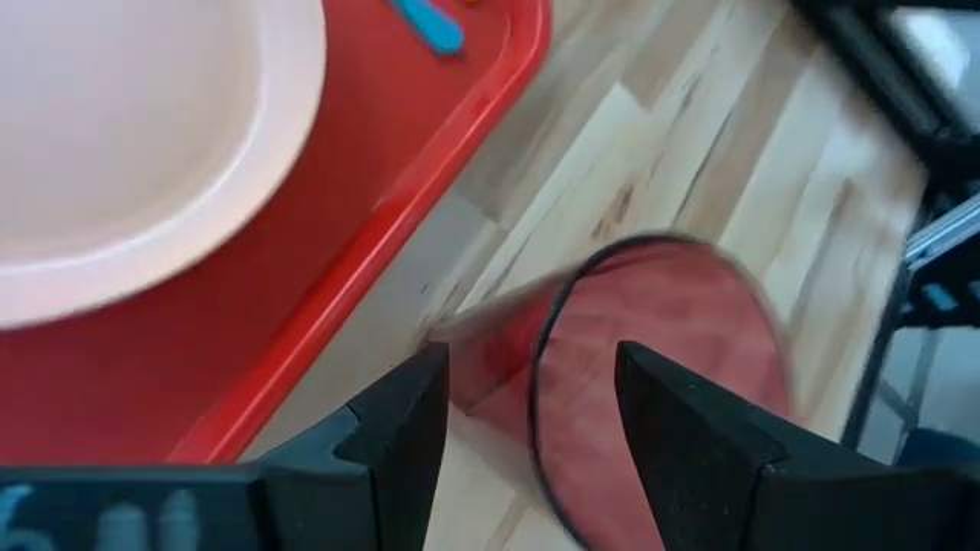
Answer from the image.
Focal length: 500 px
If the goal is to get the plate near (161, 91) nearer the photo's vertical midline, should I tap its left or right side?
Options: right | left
left
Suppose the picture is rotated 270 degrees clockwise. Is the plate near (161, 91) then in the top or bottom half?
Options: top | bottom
bottom
